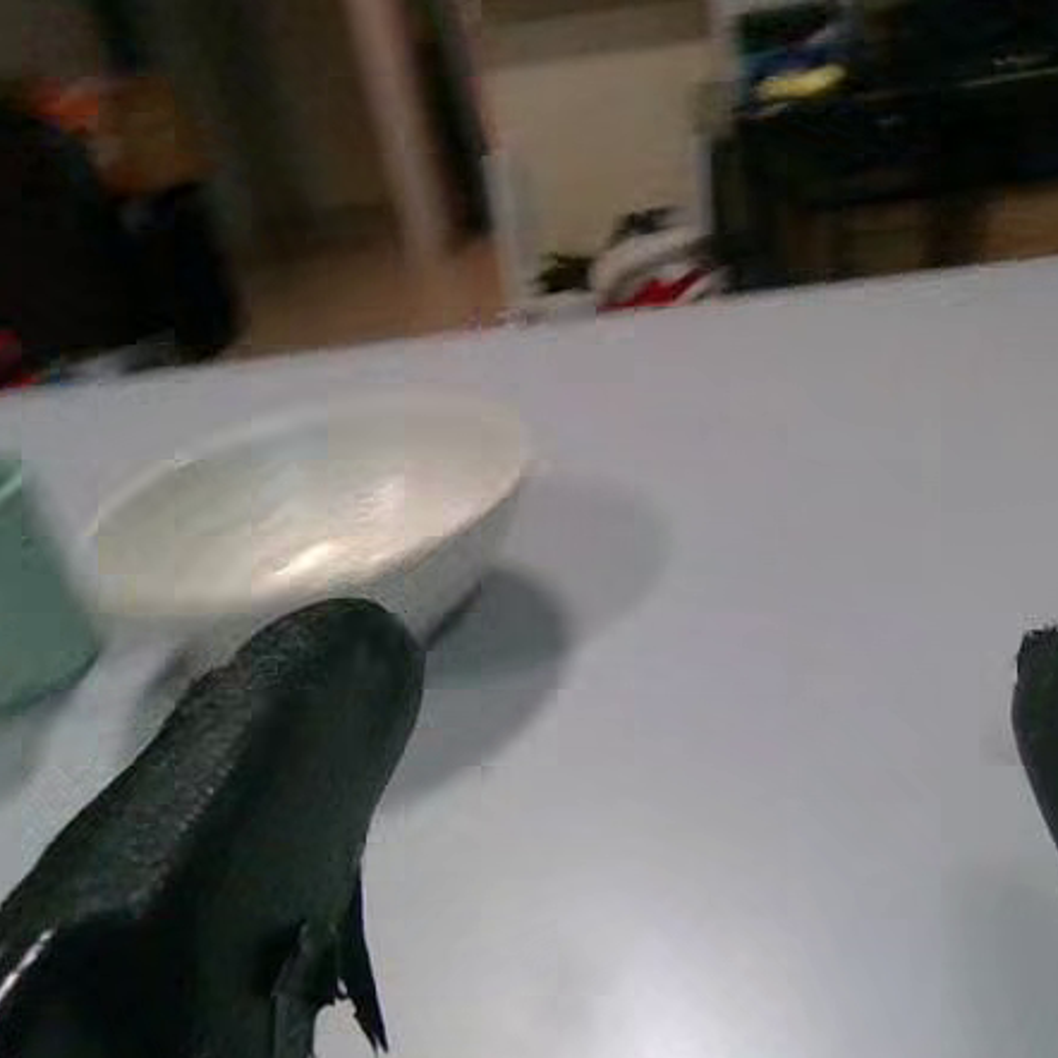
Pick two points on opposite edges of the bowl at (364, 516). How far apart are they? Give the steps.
True size ≈ 14.8 cm
Endpoints: (91, 552), (518, 496)
Apparent size = √((518 - 91)² + (552 - 496)²) = 431 px
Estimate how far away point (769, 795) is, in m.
0.26
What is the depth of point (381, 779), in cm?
9.3
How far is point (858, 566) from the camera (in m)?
0.35
